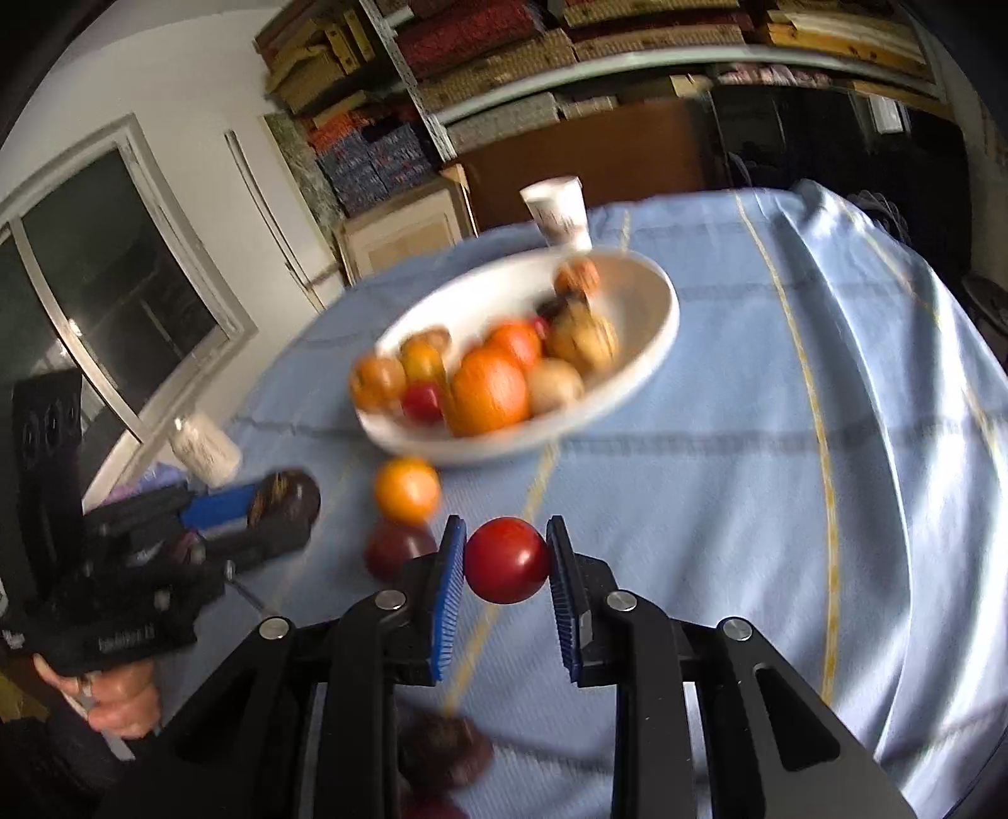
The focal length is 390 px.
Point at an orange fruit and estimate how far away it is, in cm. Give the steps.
Pixel: (407, 487)
Endpoints: (374, 491), (440, 491)
Size in pixels = 440 - 374 = 66 px
Physical size ≈ 3.8 cm
Depth = focal length * physical size / size in pixels = 390 * 3.8 / 66 = 22.5 cm
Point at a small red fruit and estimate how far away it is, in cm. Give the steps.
Pixel: (421, 399)
Endpoints: (421, 382), (421, 423)
Size in pixels = 423 - 382 = 41 px
Physical size ≈ 2.9 cm
Depth = focal length * physical size / size in pixels = 390 * 2.9 / 41 = 27.6 cm
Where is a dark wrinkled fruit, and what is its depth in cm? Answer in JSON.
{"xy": [442, 751], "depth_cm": 10.9}
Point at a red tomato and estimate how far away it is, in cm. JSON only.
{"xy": [505, 561], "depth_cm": 10.9}
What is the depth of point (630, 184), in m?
0.999
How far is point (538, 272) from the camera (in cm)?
36.2
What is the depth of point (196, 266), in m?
1.014
